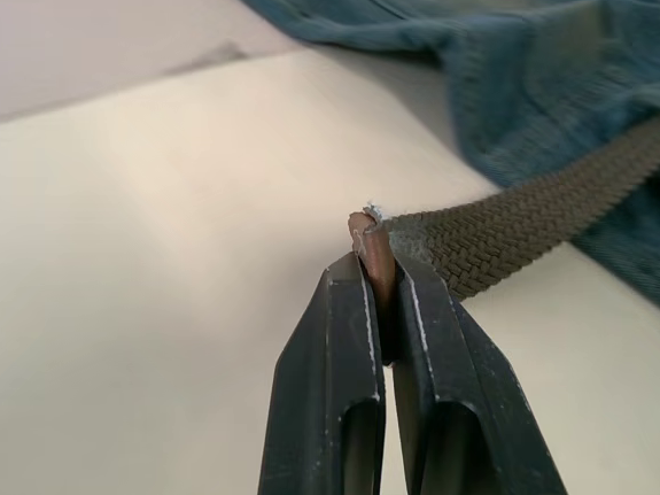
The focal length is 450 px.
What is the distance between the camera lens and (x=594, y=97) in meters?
0.226

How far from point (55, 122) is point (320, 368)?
158 millimetres

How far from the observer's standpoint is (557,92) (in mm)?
223

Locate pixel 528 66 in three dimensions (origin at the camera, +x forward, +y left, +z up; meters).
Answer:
(0.214, -0.096, 0.088)

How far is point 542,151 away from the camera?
200 mm

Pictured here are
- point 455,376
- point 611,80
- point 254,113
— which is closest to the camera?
point 455,376

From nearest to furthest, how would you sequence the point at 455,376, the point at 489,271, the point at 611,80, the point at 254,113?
the point at 455,376 < the point at 489,271 < the point at 254,113 < the point at 611,80

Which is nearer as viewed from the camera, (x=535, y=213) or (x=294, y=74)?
(x=535, y=213)

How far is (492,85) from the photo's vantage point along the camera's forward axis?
0.203 m

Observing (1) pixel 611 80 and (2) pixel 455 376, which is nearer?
(2) pixel 455 376

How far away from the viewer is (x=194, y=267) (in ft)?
0.469

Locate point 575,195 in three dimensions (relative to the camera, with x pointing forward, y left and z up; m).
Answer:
(0.161, -0.089, 0.019)

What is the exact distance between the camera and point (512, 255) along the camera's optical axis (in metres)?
0.141

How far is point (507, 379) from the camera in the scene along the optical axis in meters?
0.063

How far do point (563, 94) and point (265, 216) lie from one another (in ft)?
0.552

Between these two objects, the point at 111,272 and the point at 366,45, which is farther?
the point at 366,45

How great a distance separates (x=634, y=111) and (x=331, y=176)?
135 mm

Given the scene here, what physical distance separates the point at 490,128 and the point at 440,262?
0.324 feet

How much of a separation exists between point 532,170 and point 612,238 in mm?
43

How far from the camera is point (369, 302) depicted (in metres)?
0.072

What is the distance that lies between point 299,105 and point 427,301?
14.8 cm

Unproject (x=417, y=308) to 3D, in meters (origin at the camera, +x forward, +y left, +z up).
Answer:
(0.071, -0.014, -0.010)

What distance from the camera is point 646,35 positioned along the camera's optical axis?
275 millimetres
